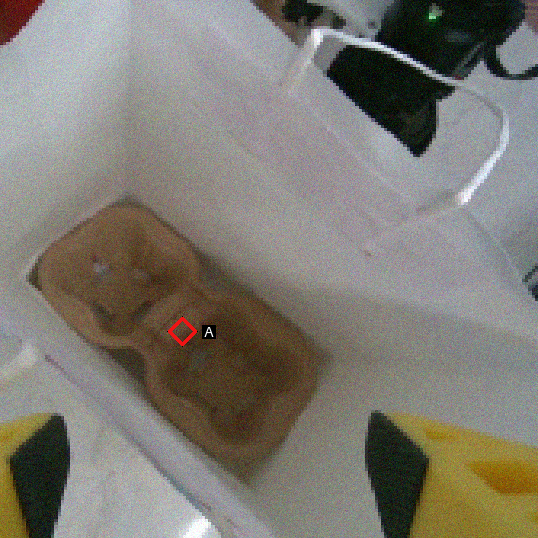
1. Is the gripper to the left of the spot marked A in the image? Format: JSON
{"estimate": false}
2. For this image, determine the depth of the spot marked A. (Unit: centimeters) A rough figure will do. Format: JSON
{"estimate_cm": 31}
